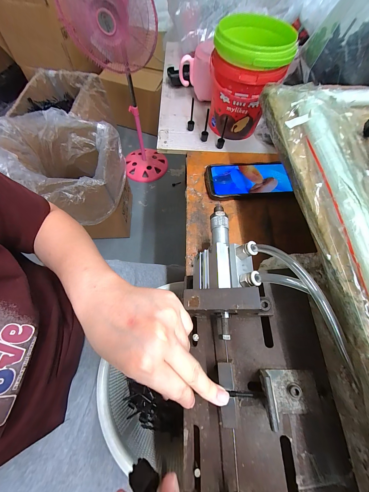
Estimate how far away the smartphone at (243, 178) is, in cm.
36.5
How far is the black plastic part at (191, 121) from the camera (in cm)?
40.6
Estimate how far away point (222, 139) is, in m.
0.383
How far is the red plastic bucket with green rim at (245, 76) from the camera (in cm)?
37.4
